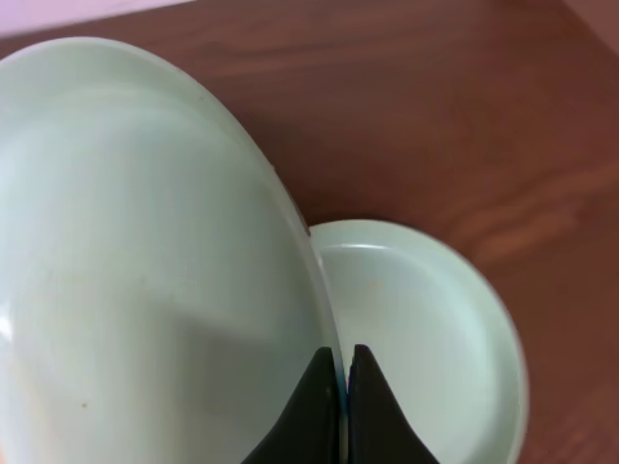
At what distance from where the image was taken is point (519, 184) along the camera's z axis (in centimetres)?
32.7

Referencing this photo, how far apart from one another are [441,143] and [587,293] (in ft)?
0.520

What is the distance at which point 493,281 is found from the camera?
0.286 m

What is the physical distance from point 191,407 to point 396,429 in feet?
0.271

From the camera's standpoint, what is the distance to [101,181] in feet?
0.447

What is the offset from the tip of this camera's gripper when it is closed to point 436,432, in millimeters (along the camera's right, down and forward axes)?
(67, 81, 141)

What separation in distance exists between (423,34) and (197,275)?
0.387 metres

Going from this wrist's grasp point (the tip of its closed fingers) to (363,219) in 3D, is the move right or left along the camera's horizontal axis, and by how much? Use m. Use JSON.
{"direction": "right", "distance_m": 0.034}

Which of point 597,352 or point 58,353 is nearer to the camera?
point 58,353

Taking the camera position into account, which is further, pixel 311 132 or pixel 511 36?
pixel 511 36

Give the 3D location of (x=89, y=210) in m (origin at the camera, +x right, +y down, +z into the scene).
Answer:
(-0.070, -0.007, 0.138)

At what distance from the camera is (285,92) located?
366mm

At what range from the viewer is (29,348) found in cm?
14.9

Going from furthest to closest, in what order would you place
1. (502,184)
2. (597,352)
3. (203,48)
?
(203,48) > (502,184) > (597,352)

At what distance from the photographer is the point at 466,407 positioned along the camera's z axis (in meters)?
0.241

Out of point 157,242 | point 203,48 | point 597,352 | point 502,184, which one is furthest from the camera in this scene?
point 203,48

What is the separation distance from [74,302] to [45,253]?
0.020 meters

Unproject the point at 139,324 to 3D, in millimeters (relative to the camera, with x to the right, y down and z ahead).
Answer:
(-51, 28, 131)

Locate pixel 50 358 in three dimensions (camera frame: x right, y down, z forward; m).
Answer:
(-0.086, 0.042, 0.145)

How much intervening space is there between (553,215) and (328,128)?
0.193m

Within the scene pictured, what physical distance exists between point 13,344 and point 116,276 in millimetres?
53

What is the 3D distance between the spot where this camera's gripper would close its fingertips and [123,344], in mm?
75

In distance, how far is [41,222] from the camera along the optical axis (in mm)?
146

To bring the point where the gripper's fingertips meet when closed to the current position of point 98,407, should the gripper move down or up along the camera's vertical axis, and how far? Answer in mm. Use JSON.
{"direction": "down", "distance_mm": 21}

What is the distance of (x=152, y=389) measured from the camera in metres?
0.129

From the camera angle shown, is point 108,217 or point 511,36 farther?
point 511,36

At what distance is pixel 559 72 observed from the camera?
1.290 feet
